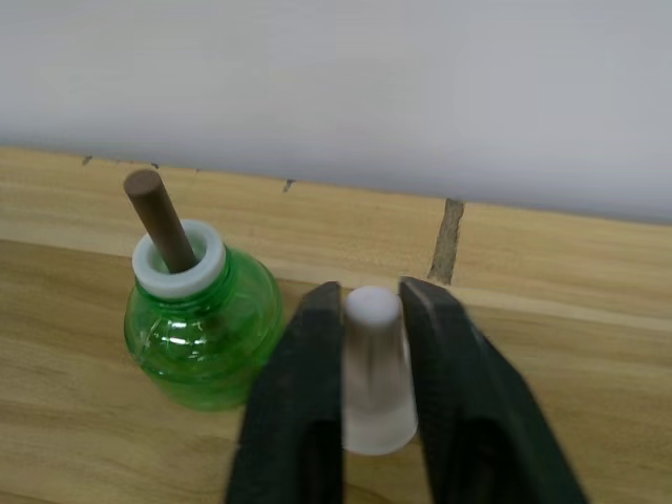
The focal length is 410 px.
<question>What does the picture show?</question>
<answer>Dark gripper fingers are around a small whitish translucent object on a wooden surface, beside a green bottle with a brown stick in its white-rimmed opening.</answer>
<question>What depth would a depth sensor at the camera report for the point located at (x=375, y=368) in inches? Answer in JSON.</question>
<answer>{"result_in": 3.7}</answer>
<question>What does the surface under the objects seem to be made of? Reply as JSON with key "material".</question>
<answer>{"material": "wood"}</answer>
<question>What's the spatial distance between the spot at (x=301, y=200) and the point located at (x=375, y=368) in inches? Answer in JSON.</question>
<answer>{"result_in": 5.2}</answer>
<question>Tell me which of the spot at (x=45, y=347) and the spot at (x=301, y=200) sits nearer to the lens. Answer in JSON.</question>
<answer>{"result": "spot at (x=45, y=347)"}</answer>
